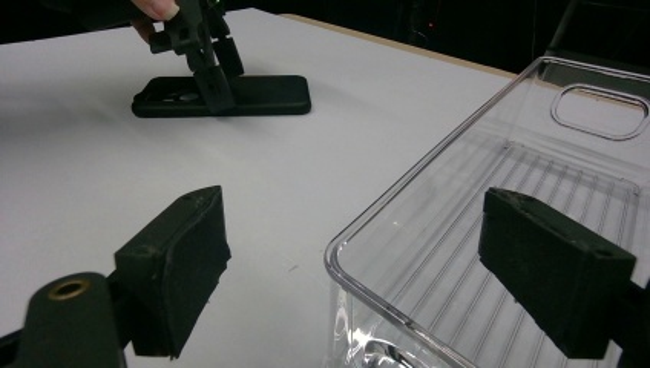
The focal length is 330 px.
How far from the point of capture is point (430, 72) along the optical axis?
420 mm

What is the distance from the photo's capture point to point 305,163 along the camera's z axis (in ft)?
0.84

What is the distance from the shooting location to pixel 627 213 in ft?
0.72

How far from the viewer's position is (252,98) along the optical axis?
1.041ft

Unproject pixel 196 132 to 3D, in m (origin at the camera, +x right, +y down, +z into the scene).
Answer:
(-0.109, -0.043, 0.284)

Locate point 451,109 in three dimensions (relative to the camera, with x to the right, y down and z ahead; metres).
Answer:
(0.129, -0.075, 0.338)

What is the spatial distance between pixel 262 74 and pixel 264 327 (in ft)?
1.03

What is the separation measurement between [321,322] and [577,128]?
0.24m

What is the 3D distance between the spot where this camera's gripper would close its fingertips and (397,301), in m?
0.08

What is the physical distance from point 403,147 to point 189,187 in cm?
16.9

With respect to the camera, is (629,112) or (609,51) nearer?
(629,112)

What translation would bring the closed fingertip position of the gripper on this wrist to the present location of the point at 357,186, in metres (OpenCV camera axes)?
(0.015, -0.004, 0.123)

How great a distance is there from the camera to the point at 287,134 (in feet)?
0.95

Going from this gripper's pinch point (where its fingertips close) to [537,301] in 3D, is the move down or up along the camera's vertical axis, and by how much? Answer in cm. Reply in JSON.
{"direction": "down", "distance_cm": 2.1}

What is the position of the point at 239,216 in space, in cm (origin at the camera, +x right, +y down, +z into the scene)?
(-5.2, 2.1, 20.7)

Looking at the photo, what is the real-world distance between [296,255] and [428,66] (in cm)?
35.1

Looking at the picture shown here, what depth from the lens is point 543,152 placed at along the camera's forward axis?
27.4 cm

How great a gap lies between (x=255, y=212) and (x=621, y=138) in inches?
10.01

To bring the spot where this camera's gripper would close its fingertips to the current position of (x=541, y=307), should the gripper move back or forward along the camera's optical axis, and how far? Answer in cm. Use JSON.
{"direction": "back", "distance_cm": 3.7}

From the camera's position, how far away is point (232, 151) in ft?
0.87

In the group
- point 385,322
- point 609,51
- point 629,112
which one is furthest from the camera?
point 609,51

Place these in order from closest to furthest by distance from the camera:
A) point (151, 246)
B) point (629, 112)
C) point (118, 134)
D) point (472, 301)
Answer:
point (151, 246), point (472, 301), point (629, 112), point (118, 134)

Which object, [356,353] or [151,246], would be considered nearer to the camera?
[151,246]

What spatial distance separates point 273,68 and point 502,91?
0.29 m

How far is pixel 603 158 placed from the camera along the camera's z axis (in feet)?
0.82

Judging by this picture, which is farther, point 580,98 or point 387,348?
point 580,98

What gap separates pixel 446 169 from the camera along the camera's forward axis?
0.535 feet
